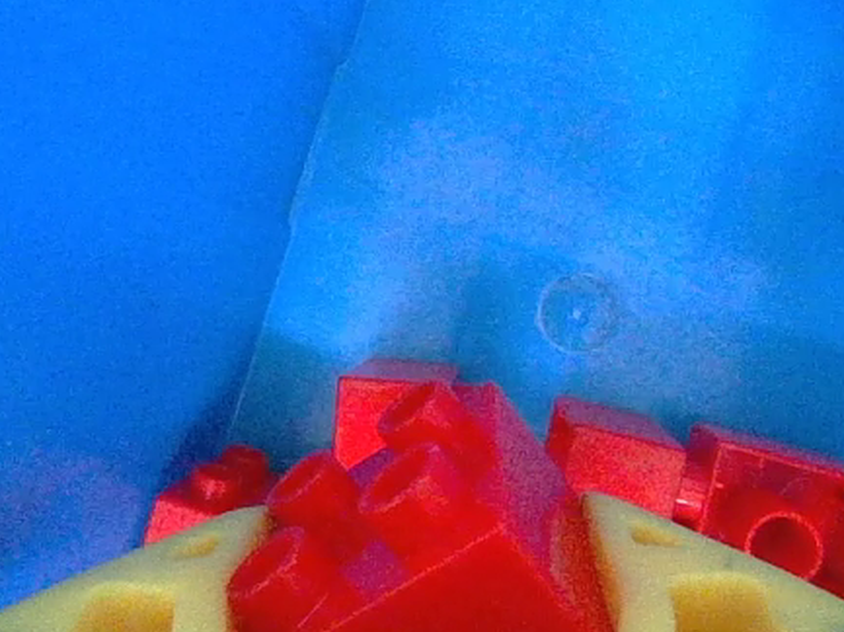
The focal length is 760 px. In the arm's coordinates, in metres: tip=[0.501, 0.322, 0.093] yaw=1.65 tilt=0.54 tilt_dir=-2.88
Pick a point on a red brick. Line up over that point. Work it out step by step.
Red brick: pixel (420, 584)
Going straight down, the gripper lands at: (420, 550)
Gap right in the picture ≈ 0.002 m
Gap up in the picture ≈ 0.004 m
Picture right, in the arm's axes = (cos(yaw), sin(yaw)) = (cos(1.65), sin(1.65)) = (-0.079, 0.997)
Picture up, in the arm's axes = (-sin(yaw), cos(yaw)) = (-0.997, -0.079)
Move = gap right × picture right + gap up × picture up = 0.002 × (-0.079, 0.997) + 0.004 × (-0.997, -0.079) = (-0.004, 0.002) m
Goal = tip + move = (0.501, 0.322) + (-0.004, 0.002) = (0.497, 0.324) m
Distance to move = √((-0.004)² + 0.002²) = 0.004 m
Lined up already (within 0.02 m)? 0.004 < 0.02, so yes
